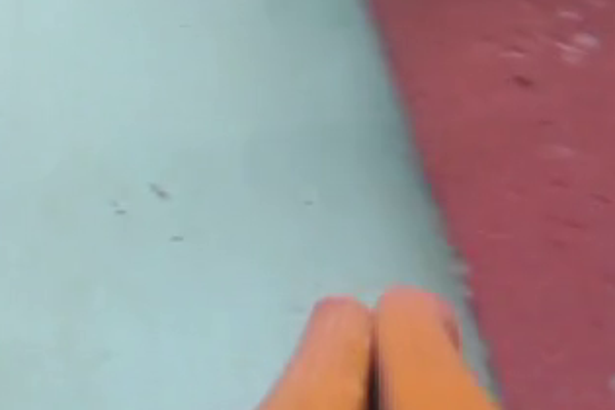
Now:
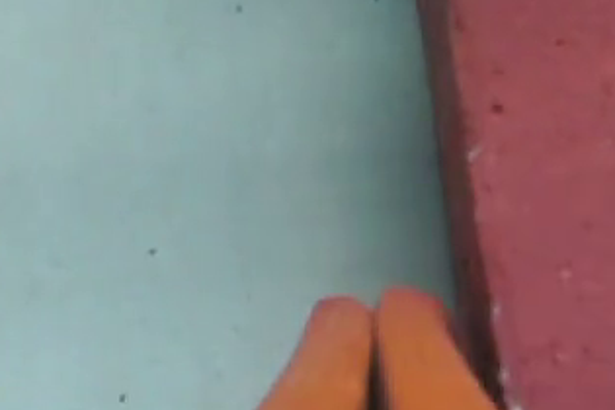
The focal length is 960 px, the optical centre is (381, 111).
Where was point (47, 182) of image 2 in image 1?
[220, 158]
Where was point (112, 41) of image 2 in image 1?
[252, 56]
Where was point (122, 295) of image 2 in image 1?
[279, 230]
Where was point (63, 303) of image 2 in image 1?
[240, 240]
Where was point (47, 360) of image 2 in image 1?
[234, 281]
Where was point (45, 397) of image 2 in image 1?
[235, 307]
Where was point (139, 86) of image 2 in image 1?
[274, 83]
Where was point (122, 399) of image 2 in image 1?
[287, 303]
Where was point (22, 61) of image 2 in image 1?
[194, 78]
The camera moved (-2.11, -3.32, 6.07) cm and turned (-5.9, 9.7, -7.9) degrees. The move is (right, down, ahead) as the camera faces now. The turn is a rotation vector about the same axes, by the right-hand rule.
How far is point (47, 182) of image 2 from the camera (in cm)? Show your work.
In image 1: (220, 158)
Lens distortion: small
Without the rotation = (220, 158) rotated by (5.9, -9.7, 7.9) degrees = (48, 24)
Disparity in y = 24 - 182 = -158 px
Pixels from centre = 24 - 111 = -87 px
Depth = (focal length * move down - pixels from centre * move ahead) / disparity = (960 * (-3.32) - (-87) * 6.07) / (-158) = (-3187.2 - (-528.09)) / (-158) = -2659.11 / (-158) = 16.8 cm
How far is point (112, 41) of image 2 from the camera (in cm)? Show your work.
In image 1: (252, 56)
Lens distortion: small
Without the rotation = (252, 56) rotated by (5.9, -9.7, 7.9) degrees = (95, -78)
Disparity in y = -78 - 41 = -119 px
Pixels from centre = -78 - 111 = -189 px
Depth = (focal length * move down - pixels from centre * move ahead) / disparity = (960 * (-3.32) - (-189) * 6.07) / (-119) = (-3187.2 - (-1147.23)) / (-119) = -2039.97 / (-119) = 17.1 cm
